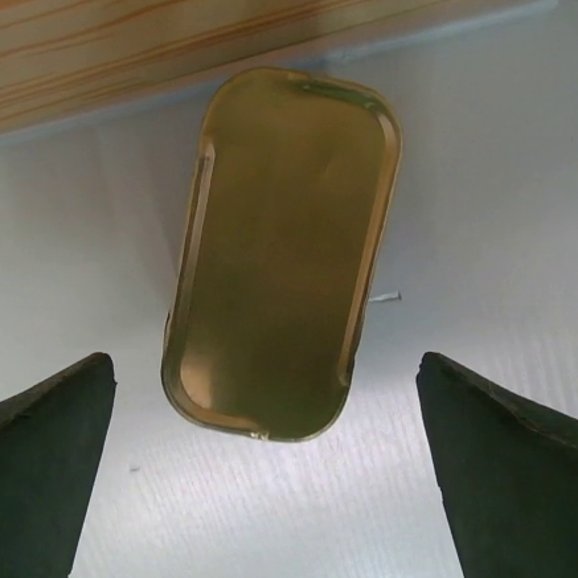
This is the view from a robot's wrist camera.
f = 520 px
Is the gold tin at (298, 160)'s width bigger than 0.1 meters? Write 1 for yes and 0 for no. 0
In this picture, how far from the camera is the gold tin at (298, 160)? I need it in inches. 5.1
